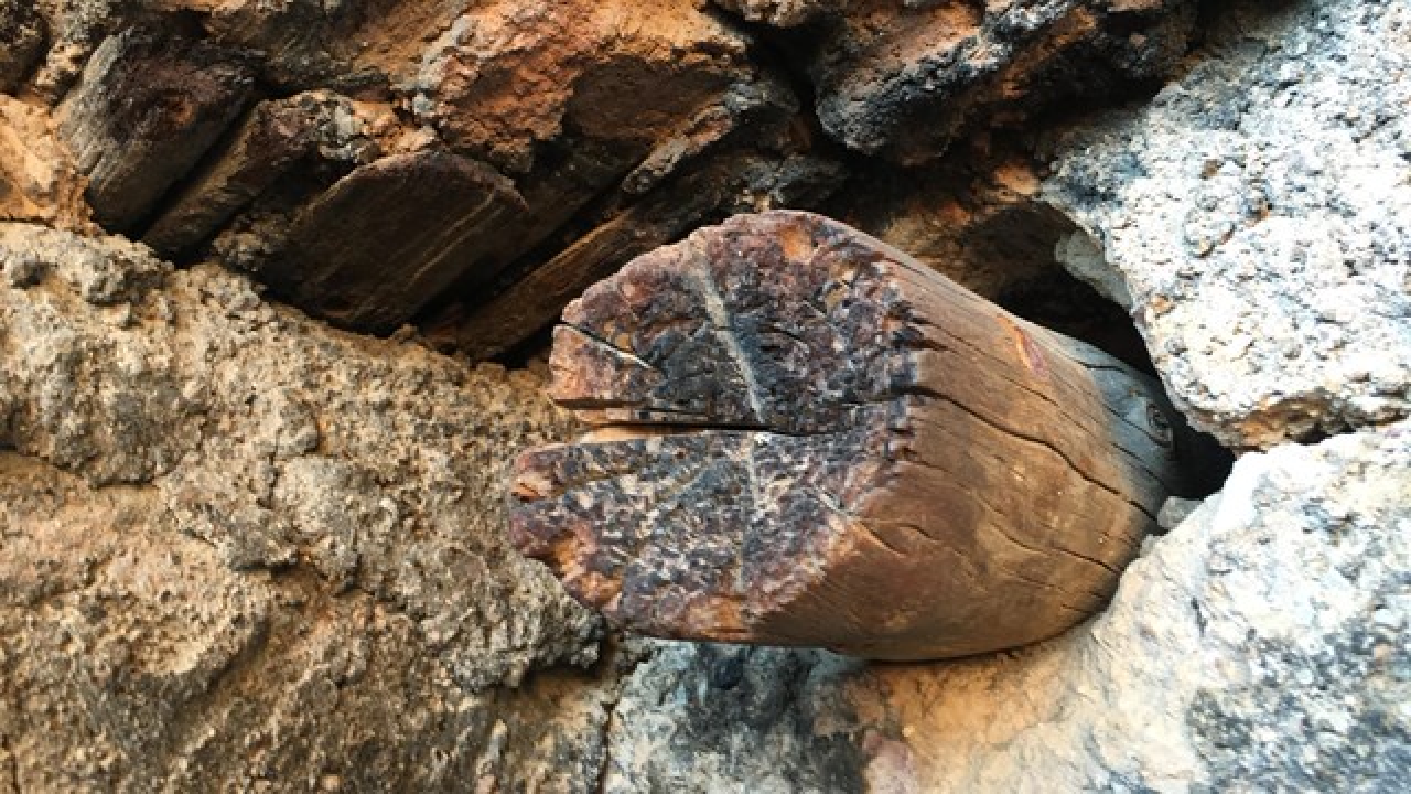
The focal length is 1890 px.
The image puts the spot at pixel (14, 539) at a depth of 22 inches.
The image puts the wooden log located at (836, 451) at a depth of 20 inches.
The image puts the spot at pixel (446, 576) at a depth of 26 inches.
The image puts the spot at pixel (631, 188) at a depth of 26 inches.
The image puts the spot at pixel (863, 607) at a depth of 20 inches.
